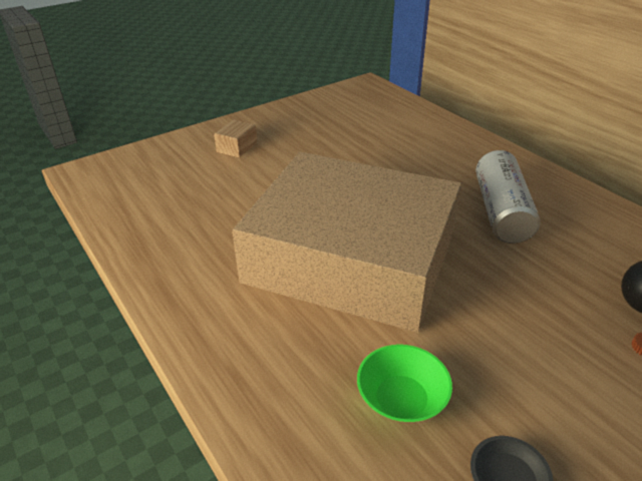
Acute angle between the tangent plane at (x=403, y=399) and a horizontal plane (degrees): 0°
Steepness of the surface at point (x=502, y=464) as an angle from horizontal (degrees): 0°
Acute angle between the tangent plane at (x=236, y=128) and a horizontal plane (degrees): 0°
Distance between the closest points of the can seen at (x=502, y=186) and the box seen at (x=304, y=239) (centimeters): 4.0 centimeters
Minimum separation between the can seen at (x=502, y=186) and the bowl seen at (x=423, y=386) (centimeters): 20.8 centimeters
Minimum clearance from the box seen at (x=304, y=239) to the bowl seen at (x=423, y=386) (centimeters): 3.9 centimeters
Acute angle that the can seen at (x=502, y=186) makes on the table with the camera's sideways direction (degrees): 86°
